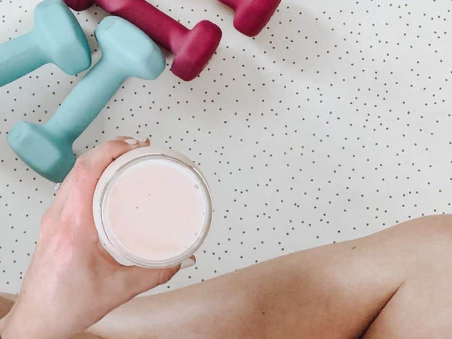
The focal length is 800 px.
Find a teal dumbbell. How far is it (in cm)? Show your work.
Position in the image: (87, 98)
Opposite edges: (29, 165), (143, 33)
Size in pixels = sqrt((143 - 29)^2 + (165 - 33)^2) = 174 px
True size ≈ 17.6 cm
Depth = focal length * true size / size in pixels = 800 * 17.6 / 174 = 80.9 cm
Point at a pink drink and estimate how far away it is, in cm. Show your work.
Position in the image: (151, 207)
Opposite edges: (145, 265), (157, 148)
Size in pixels = sqrt((157 - 145)^2 + (265 - 148)^2) = 118 px
True size ≈ 8.1 cm
Depth = focal length * true size / size in pixels = 800 * 8.1 / 118 = 54.9 cm
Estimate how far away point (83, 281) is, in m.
0.56
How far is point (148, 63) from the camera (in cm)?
80.0
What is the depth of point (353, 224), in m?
0.87
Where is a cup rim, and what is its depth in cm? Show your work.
Position in the image: (111, 236)
Opposite edges: (127, 261), (177, 152)
Size in pixels = sqrt((177 - 127)^2 + (261 - 152)^2) = 120 px
True size ≈ 8.1 cm
Depth = focal length * true size / size in pixels = 800 * 8.1 / 120 = 54.0 cm
